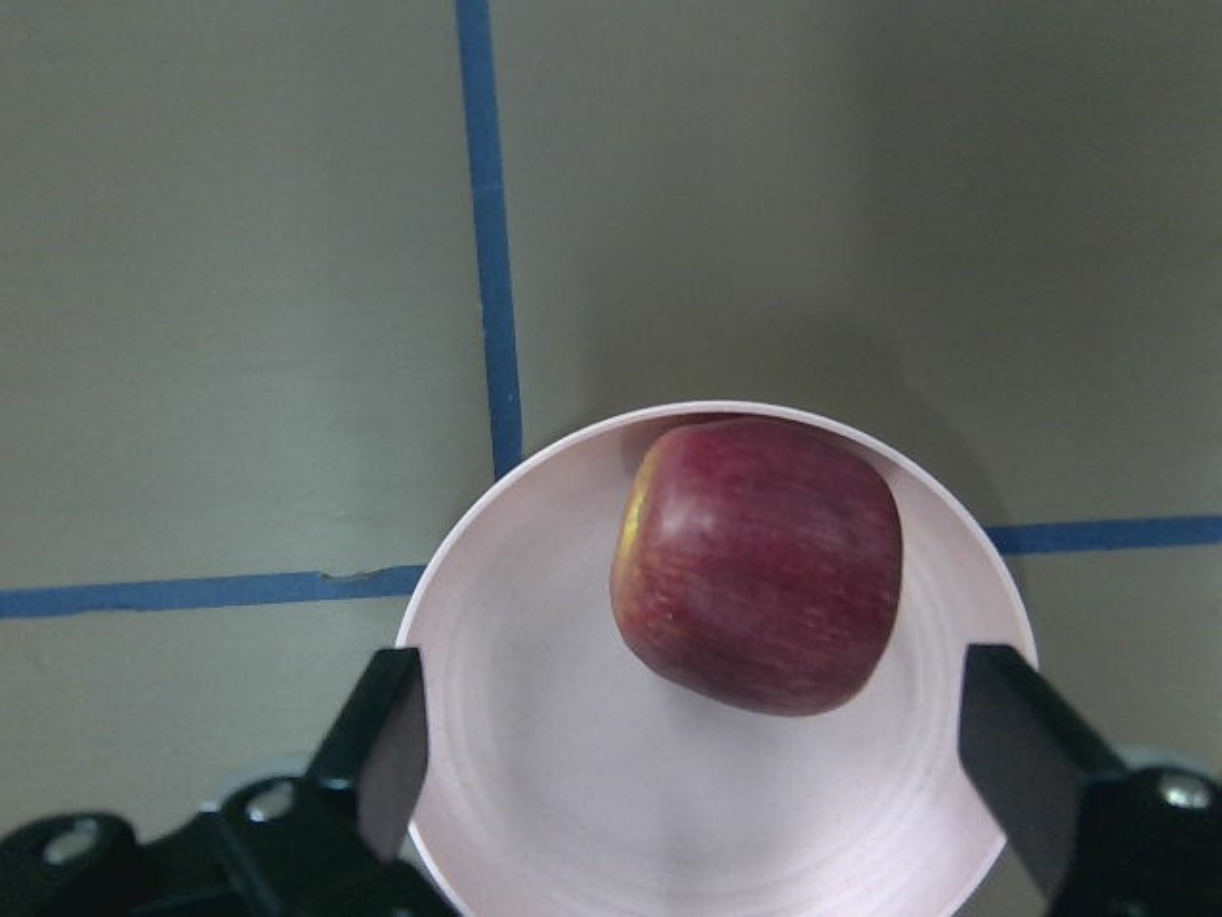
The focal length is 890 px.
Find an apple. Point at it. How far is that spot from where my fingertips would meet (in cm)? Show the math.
Where the fingertips would meet: pixel (691, 671), depth ≈ 15.9 cm
Apple: pixel (757, 568), depth ≈ 20.8 cm
Ahead = object depth - fingertip depth = 20.8 - 15.9 = 4.9 cm
Right of the fingertips ≈ 1.9 cm
Down from the fingertips ≈ -1.2 cm
Straight-line distance = √(ahead² + right² + down²) = √(4.9² + 1.9² + (-1.2)²) = 5.4 cm
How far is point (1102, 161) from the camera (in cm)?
27.4
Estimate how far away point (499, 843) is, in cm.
29.3
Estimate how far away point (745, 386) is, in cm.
28.3
